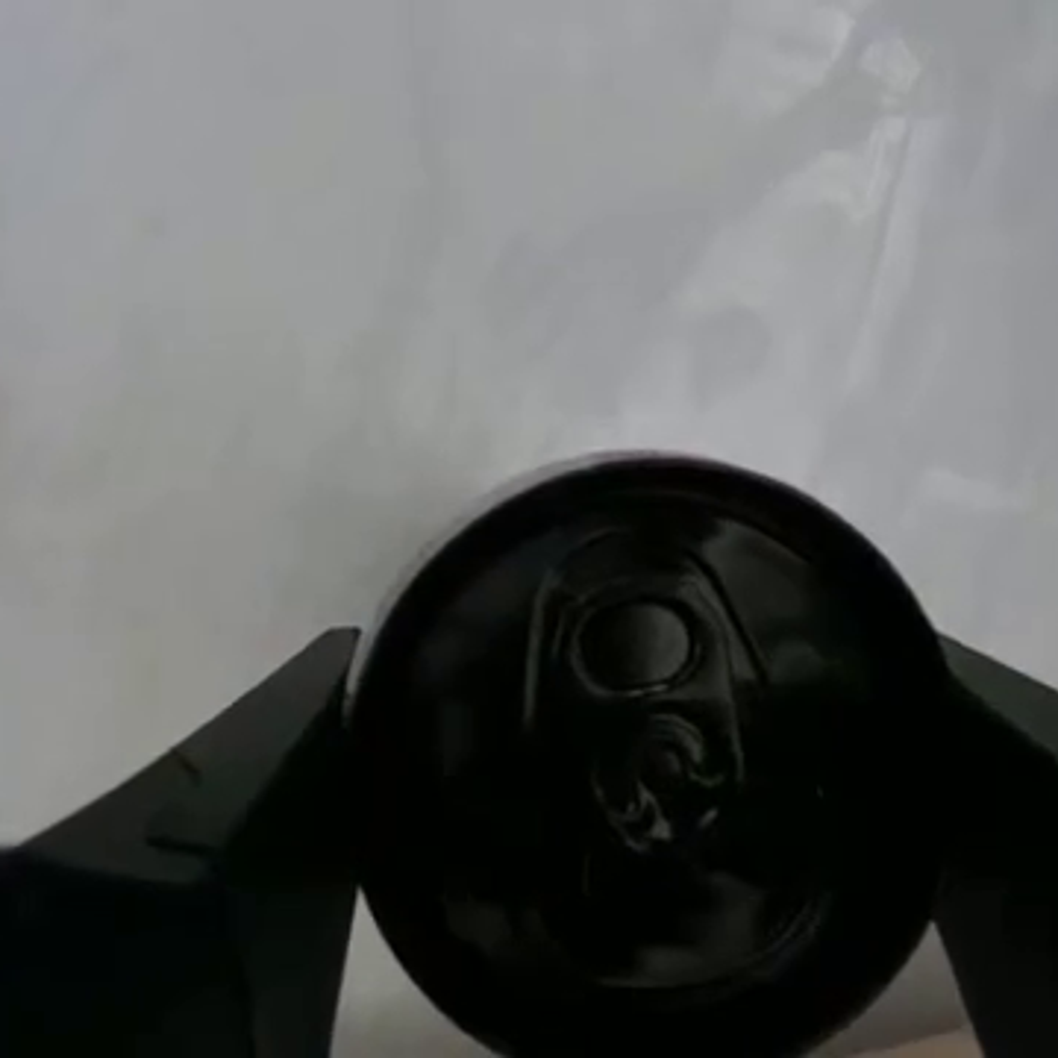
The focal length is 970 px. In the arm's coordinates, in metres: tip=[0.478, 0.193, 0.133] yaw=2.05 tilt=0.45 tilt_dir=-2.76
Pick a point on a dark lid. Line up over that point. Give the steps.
Dark lid: pixel (650, 677)
Going straight down, the gripper lands at: (623, 693)
Gap right in the picture ~ 0.000 m
Gap up in the picture ~ 0.004 m
Picture right, in the arm's axes = (cos(yaw), sin(yaw)) = (cos(2.05), sin(2.05)) = (-0.461, 0.887)
Picture up, in the arm's axes = (-sin(yaw), cos(yaw)) = (-0.887, -0.461)
Move = gap right * picture right + gap up * picture up = 0.000 * (-0.461, 0.887) + 0.004 * (-0.887, -0.461) = (-0.004, -0.002) m
Goal = tip + move = (0.478, 0.193) + (-0.004, -0.002) = (0.474, 0.191) m
Distance to move = sqrt((-0.004)**2 + (-0.002)**2) = 0.004 m
Already lined up (within 0.02 m)? 0.004 < 0.02, so yes
